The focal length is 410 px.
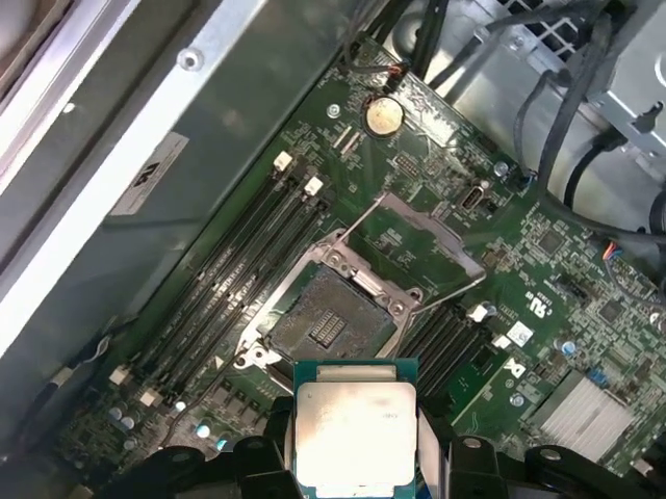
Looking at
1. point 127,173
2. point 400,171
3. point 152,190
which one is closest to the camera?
point 127,173

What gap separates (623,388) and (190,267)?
0.907 feet

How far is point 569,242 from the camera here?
245mm

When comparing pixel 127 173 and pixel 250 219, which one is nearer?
pixel 127 173

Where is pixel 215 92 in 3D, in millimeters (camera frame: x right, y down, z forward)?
(-34, -48, 121)

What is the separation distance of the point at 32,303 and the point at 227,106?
8.4 cm

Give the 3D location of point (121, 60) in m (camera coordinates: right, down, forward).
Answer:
(-0.041, -0.038, 0.080)

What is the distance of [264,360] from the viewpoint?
0.783 feet

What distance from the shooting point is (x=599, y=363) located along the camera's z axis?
0.834ft

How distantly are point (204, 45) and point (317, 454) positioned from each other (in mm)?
132

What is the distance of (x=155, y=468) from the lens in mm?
100

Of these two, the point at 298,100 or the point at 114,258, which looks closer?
the point at 114,258

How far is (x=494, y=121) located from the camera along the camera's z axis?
0.25 m

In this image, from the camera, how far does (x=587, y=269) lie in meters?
0.25

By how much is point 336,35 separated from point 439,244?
0.410 ft

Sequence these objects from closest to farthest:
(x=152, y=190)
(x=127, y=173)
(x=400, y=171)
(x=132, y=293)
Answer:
(x=127, y=173) → (x=152, y=190) → (x=132, y=293) → (x=400, y=171)

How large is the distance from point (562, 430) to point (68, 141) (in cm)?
28.6

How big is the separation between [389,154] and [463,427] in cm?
17.4

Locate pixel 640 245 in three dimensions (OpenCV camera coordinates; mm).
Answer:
(196, -6, 258)

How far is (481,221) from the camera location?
0.791 ft

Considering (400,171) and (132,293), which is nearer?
(132,293)

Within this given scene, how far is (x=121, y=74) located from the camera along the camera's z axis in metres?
0.08

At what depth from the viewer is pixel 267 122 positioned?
8.08 inches
